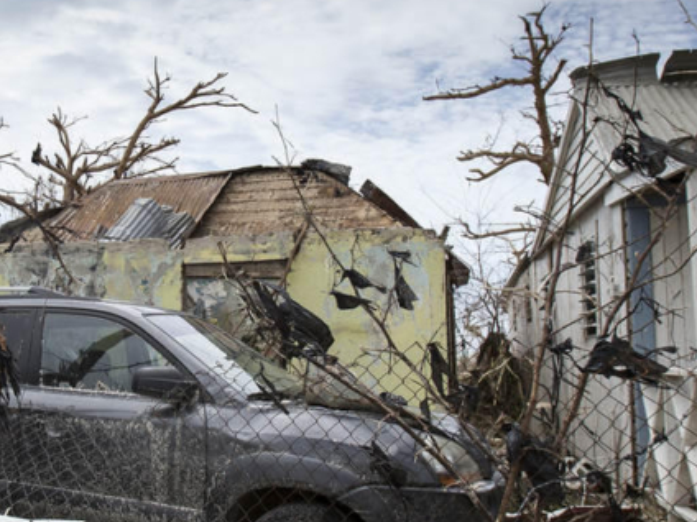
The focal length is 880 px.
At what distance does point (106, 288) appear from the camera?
33.6ft

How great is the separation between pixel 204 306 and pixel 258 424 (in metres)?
5.97

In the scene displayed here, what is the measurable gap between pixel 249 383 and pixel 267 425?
1.20ft

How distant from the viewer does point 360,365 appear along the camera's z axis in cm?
895

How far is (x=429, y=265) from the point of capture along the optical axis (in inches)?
382

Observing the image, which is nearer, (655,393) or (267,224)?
(655,393)

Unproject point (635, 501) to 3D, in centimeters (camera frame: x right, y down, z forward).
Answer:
(187, 163, 637)

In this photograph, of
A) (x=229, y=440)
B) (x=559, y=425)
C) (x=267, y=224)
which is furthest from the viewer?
(x=267, y=224)

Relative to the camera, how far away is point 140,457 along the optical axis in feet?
14.1

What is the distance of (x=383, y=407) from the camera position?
292 cm

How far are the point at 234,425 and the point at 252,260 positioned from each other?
587 cm

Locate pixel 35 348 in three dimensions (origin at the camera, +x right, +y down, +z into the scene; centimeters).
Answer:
(-177, 50, 473)

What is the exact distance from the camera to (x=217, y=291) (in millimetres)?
10015

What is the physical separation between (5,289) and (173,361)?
4.38ft

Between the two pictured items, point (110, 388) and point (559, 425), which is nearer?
point (559, 425)

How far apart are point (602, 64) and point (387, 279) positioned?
10.1 ft

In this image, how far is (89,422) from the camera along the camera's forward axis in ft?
14.5

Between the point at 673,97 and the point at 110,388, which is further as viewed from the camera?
the point at 673,97

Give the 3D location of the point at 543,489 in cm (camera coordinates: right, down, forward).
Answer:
(55, 67, 272)

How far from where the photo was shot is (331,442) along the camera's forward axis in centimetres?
399

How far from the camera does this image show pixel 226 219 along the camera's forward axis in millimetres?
13374

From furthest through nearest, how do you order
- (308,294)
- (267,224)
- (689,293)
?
(267,224) → (308,294) → (689,293)

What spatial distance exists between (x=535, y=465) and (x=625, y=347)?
449 millimetres
